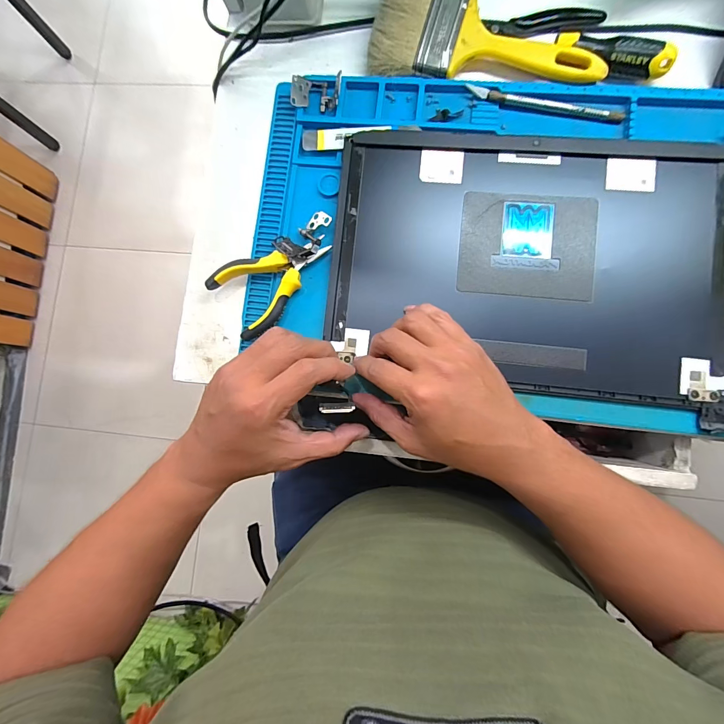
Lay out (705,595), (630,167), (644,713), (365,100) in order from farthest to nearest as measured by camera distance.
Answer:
(365,100) → (630,167) → (705,595) → (644,713)

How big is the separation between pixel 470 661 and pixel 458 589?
2.33 inches

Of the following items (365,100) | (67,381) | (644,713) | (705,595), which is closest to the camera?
(644,713)

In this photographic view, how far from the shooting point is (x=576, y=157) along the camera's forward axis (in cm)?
33.3

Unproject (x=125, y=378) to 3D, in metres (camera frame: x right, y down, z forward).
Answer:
(-0.898, 0.061, 1.336)

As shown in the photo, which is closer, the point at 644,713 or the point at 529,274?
the point at 644,713

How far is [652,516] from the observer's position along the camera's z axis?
26.8 centimetres

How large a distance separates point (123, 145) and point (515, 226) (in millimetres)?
1402

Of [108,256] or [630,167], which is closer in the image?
[630,167]

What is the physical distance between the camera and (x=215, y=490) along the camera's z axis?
11.44 inches

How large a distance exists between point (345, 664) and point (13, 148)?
1646 millimetres

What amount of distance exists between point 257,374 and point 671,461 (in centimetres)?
39.7

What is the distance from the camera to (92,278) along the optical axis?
1235 mm

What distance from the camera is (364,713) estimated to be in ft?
0.57

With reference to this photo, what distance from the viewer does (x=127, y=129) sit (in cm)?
117.0

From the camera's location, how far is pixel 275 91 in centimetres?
37.3

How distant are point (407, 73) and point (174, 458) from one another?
1.404 feet

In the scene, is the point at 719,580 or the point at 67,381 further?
the point at 67,381

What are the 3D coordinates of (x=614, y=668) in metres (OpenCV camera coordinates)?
(0.138, 0.168, 0.193)

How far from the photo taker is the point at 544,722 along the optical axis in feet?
0.55

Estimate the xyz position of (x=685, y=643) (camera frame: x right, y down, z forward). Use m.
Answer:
(0.232, 0.202, 0.253)

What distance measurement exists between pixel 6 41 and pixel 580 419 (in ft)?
6.83

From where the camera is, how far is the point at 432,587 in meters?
0.26
